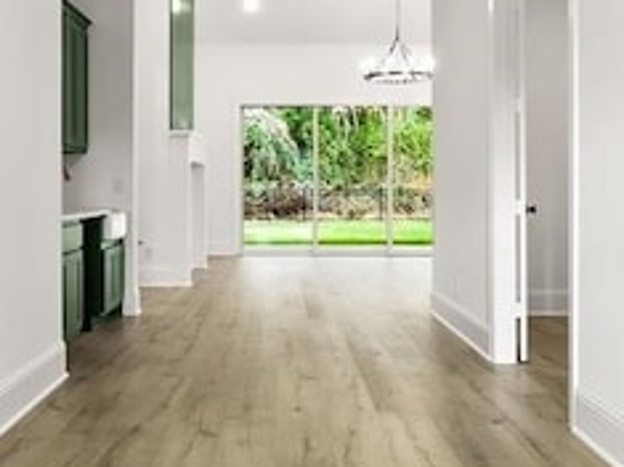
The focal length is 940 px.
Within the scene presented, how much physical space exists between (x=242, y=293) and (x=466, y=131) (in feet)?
11.1

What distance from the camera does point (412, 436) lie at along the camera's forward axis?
12.1 feet

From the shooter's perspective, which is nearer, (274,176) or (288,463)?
(288,463)

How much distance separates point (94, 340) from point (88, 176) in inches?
57.9

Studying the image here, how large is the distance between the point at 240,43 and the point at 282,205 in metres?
2.33

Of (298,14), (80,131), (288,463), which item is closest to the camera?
(288,463)

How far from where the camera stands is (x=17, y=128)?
12.7 feet

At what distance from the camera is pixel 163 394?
4408 mm

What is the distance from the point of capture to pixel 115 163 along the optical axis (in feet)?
22.6

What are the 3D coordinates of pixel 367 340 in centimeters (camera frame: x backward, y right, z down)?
(-600, 35, 67)

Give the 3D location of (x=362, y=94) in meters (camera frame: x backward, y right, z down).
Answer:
(-12.64, 0.68, -1.89)

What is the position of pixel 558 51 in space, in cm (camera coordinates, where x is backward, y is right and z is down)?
(-720, 190, -140)

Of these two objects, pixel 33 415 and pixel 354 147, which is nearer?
pixel 33 415

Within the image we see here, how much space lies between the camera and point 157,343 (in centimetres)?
584

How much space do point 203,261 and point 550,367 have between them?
6974mm

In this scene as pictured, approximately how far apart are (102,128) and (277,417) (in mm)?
3601

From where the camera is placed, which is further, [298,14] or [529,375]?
[298,14]

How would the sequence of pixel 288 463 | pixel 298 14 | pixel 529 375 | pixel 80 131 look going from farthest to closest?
pixel 298 14 > pixel 80 131 > pixel 529 375 > pixel 288 463

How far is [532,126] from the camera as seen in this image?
7.25m

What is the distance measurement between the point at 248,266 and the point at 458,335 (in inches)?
221

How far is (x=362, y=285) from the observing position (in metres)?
9.42

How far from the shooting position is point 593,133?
11.4 feet

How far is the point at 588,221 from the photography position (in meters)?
3.55
